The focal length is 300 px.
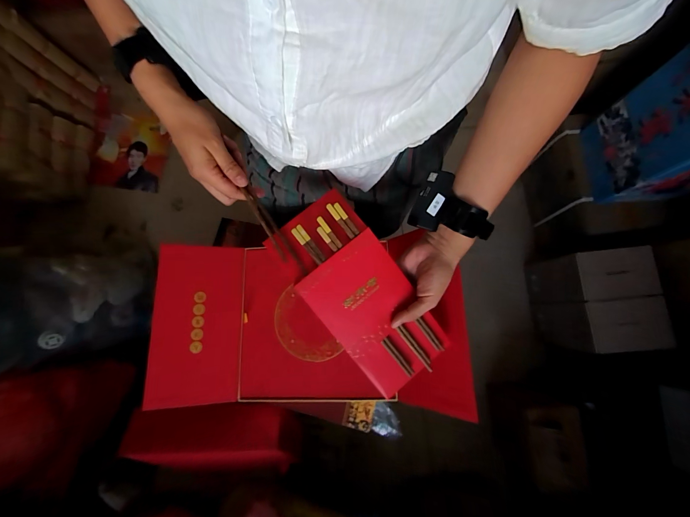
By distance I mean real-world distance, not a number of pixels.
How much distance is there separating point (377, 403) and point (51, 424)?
0.981m

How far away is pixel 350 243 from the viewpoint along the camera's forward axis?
372 millimetres

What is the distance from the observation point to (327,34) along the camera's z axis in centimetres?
19.7

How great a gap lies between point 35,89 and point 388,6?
1.861m

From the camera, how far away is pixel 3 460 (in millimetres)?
765

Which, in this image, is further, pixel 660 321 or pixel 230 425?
pixel 660 321

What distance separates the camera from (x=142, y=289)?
119.0cm

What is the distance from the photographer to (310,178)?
473 mm

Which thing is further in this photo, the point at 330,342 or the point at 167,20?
the point at 330,342

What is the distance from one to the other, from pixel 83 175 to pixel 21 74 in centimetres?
43.0

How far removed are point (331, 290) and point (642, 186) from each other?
3.407 feet

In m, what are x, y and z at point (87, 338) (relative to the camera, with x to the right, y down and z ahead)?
(-0.851, 0.265, 0.976)

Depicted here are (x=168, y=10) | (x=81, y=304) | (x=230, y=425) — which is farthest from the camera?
(x=81, y=304)

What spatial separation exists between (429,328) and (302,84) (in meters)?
0.330

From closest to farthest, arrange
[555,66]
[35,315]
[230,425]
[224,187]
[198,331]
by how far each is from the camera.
1. [555,66]
2. [224,187]
3. [198,331]
4. [230,425]
5. [35,315]

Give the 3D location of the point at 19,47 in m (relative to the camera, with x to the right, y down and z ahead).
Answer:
(-1.378, -0.895, 1.253)

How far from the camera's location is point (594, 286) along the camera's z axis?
1049 mm

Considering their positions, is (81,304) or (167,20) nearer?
(167,20)

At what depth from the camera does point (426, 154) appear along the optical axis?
505 mm

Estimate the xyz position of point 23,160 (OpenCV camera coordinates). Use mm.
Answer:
(-1277, -389, 1174)

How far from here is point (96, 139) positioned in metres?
1.516

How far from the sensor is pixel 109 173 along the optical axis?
1469 mm

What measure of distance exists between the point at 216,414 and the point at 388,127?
24.75 inches
